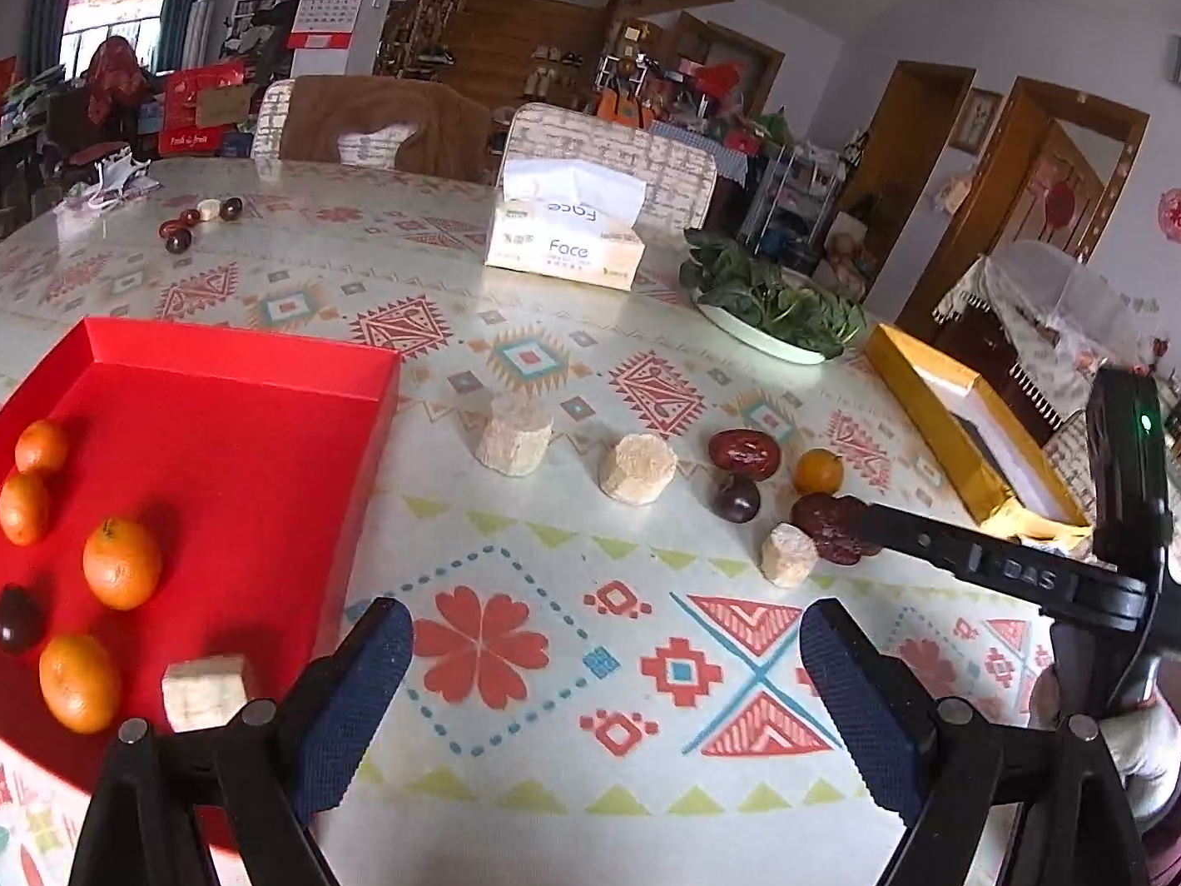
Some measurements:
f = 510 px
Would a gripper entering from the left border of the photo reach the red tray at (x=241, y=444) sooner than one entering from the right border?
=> yes
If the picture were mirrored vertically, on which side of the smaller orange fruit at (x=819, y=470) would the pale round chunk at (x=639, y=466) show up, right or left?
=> left
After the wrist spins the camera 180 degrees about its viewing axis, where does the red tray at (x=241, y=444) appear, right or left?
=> right
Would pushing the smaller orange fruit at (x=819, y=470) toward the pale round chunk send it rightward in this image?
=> no
